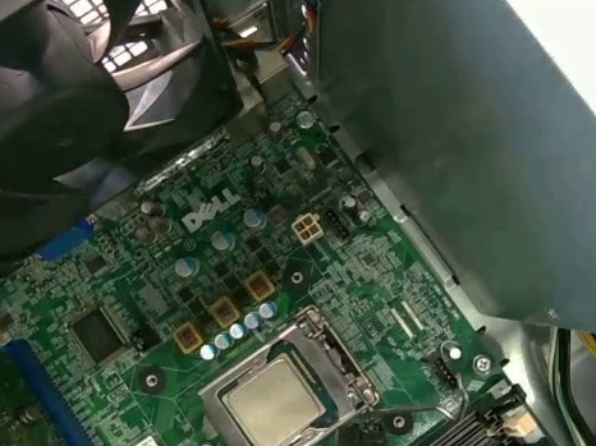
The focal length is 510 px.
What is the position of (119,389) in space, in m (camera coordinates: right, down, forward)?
(-0.076, 0.071, 0.217)

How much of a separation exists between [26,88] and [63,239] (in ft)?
0.382

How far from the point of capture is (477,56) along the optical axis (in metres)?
0.104

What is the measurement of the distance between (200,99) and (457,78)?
82 millimetres

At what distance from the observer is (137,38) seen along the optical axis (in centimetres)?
15.8

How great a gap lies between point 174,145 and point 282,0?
70mm

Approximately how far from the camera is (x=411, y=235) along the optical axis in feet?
0.745

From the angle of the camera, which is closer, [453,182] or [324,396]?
[453,182]

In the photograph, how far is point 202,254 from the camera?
224mm

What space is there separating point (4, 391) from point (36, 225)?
2.82 inches

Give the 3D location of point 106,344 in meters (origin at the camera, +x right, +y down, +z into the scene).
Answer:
(-0.081, 0.052, 0.218)

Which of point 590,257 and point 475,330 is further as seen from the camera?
point 475,330

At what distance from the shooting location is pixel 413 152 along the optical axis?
0.174 meters

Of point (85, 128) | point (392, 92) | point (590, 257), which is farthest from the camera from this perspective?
point (392, 92)

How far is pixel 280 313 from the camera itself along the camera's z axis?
0.219 meters

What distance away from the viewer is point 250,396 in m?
0.209

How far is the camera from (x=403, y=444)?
0.691 ft

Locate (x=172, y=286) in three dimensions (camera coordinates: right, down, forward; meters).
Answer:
(-0.054, 0.028, 0.222)

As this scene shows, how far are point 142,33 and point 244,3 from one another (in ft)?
0.151

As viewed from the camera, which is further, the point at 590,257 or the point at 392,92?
the point at 392,92

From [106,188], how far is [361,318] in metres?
0.115

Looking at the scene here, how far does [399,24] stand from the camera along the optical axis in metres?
0.127

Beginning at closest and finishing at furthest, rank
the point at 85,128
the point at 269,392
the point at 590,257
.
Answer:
the point at 590,257 < the point at 85,128 < the point at 269,392
